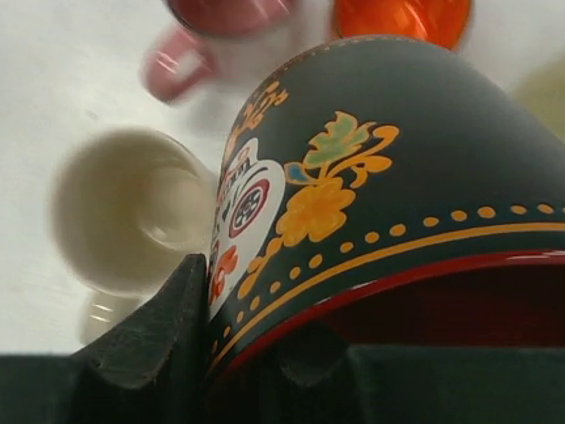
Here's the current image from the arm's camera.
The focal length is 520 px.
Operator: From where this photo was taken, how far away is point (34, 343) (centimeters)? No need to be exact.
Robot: I'd estimate 41 cm.
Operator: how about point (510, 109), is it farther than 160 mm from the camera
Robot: no
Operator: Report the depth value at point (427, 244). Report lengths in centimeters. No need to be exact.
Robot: 8 cm or so.
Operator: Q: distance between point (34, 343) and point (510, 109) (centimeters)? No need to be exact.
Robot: Roughly 41 cm.
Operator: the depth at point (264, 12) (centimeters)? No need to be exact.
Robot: Approximately 39 cm.
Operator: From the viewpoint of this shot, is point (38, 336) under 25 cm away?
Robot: no
